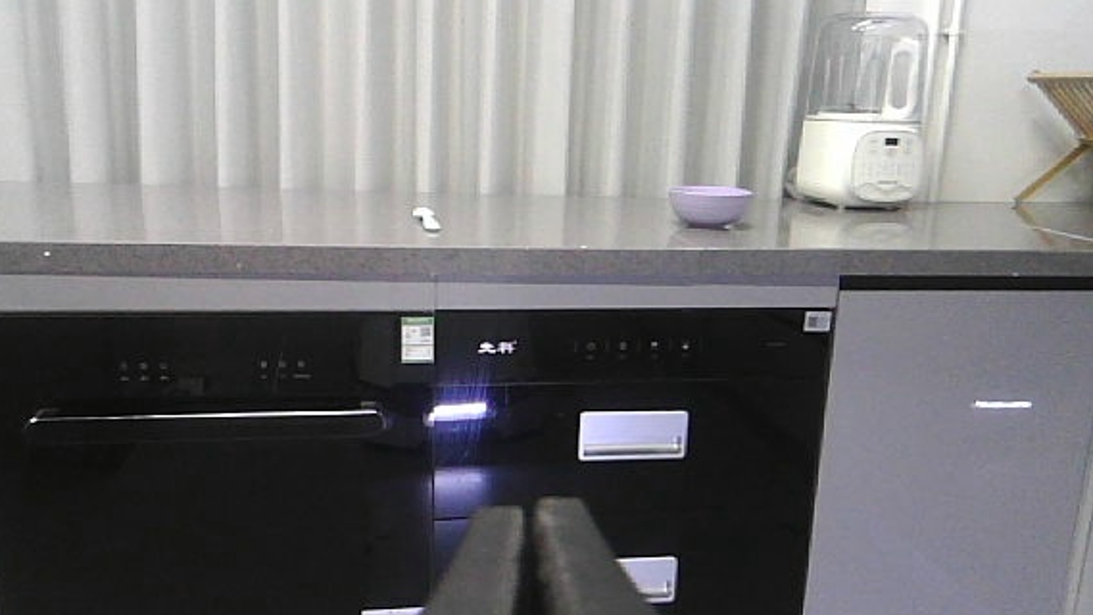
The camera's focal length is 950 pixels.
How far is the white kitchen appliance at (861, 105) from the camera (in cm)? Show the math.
True size ≈ 36.1 cm
Endpoints: (857, 205), (865, 15)
Size in pixels = √((865 - 857)² + (205 - 15)²) = 190 px
Depth = focal length · true size / size in pixels = 950 · 36.1 / 190 = 180.5 cm
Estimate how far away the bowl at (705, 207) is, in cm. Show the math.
True size ≈ 11.1 cm
Endpoints: (673, 207), (746, 207)
Size in pixels = 746 - 673 = 73 px
Depth = focal length · true size / size in pixels = 950 · 11.1 / 73 = 144.5 cm
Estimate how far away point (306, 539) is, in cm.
133.2
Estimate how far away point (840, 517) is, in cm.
147.9
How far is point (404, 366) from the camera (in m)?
1.297
